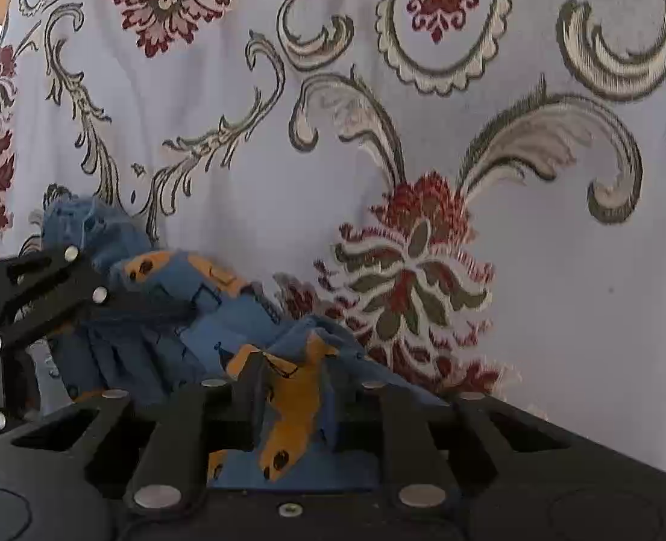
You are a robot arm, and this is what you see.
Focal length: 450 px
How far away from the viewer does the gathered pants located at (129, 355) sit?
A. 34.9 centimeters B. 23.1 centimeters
B
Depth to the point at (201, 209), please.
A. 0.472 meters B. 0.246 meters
B
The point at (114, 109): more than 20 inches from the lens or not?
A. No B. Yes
A
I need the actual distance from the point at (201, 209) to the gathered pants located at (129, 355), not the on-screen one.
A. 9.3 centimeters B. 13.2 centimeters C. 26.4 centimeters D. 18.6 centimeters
A
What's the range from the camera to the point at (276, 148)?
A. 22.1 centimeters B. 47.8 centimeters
A
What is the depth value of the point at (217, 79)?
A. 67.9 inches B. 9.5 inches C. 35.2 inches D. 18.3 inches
B
